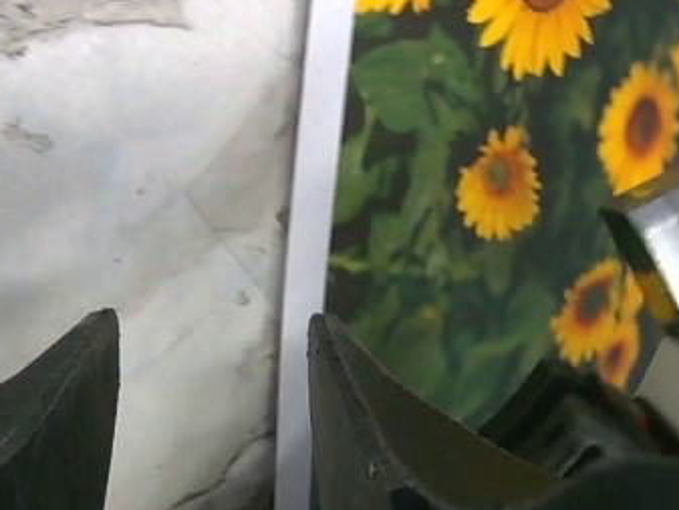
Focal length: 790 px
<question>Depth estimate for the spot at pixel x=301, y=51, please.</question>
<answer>217 mm.</answer>
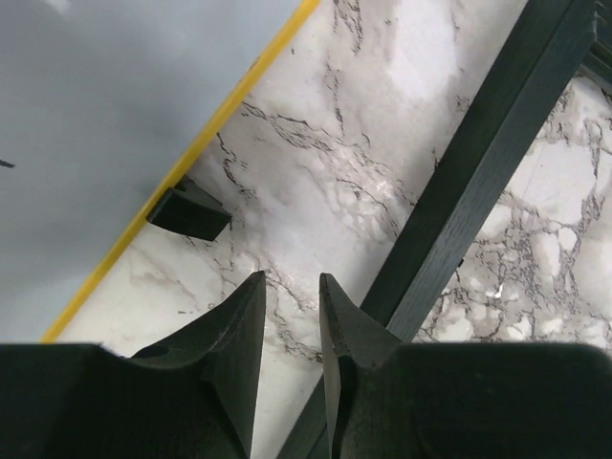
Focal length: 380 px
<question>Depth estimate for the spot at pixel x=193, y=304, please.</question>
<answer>176 mm.</answer>
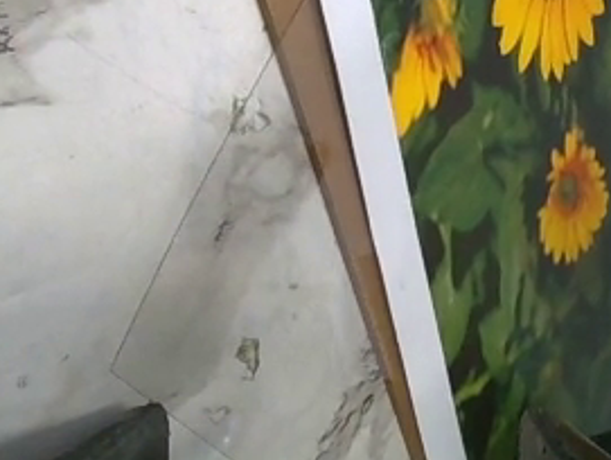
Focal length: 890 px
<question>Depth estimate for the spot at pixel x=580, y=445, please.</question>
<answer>118 mm.</answer>
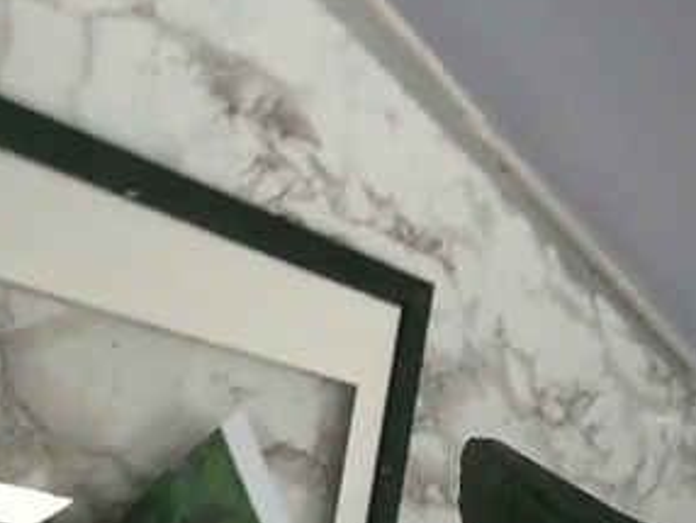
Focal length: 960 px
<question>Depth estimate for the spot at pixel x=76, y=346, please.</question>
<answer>417 mm.</answer>
